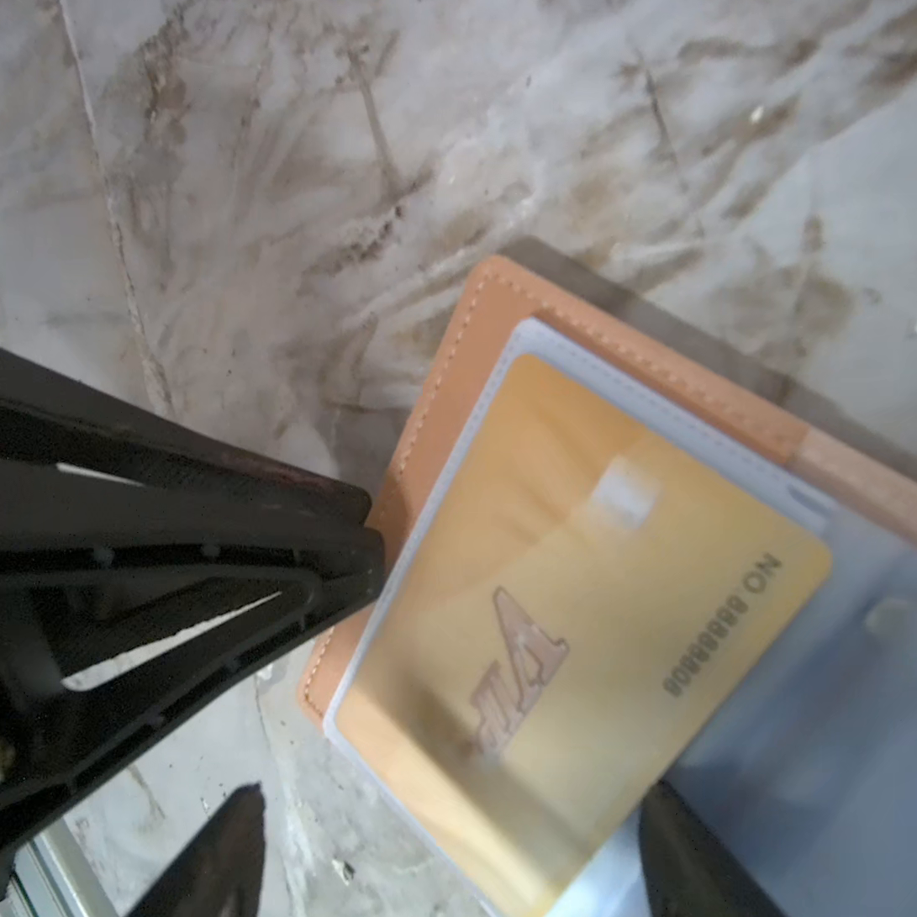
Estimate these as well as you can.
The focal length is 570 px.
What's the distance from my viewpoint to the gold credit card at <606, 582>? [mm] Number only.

90

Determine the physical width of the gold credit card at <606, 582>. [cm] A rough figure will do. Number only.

5

